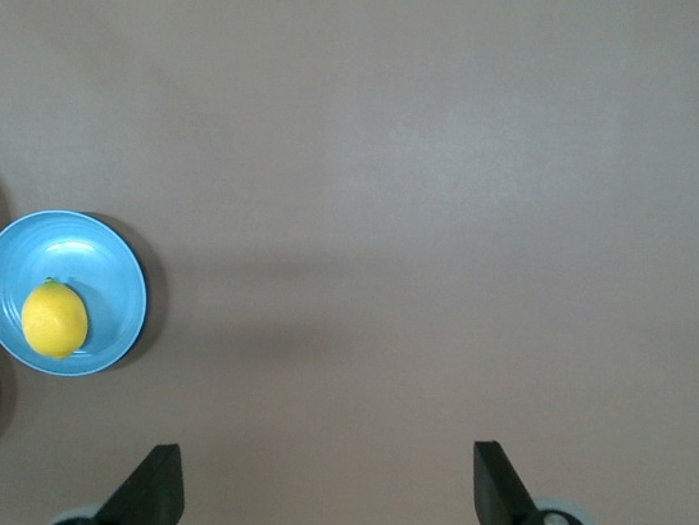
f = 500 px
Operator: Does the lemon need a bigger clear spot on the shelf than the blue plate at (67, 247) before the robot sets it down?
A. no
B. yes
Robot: A
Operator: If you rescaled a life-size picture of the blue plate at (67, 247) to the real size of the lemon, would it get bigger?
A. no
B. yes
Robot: A
